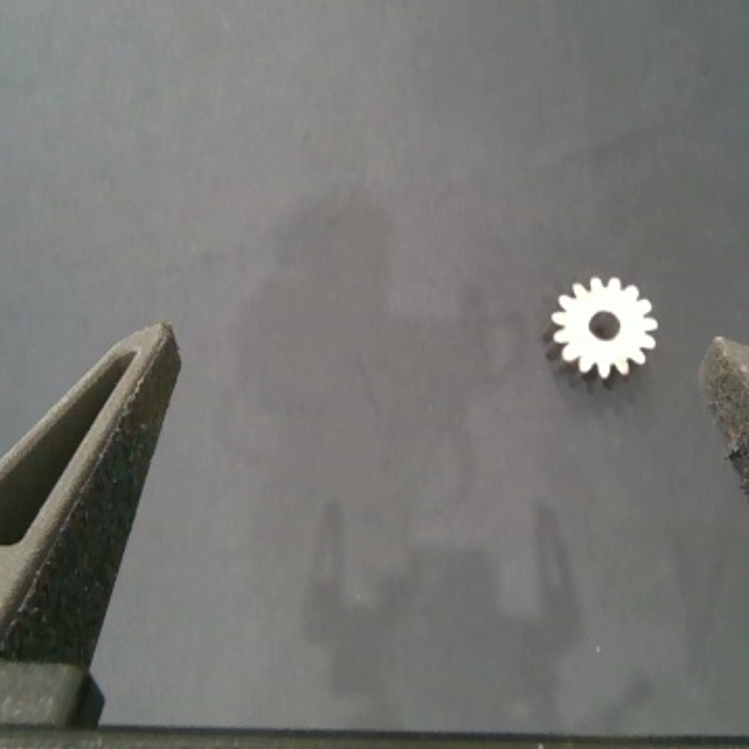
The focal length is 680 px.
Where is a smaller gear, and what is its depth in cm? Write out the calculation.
Position in the image: (604, 323)
Edge pixels: (557, 341), (648, 314)
Apparent size = sqrt((648 - 557)**2 + (341 - 314)**2) = 95 px
True size ~ 4.7 cm
Depth = focal length * true size / apparent size = 680 * 4.7 / 95 = 33.6 cm
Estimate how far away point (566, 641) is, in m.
0.326
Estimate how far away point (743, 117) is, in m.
0.379
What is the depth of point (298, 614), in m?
0.336
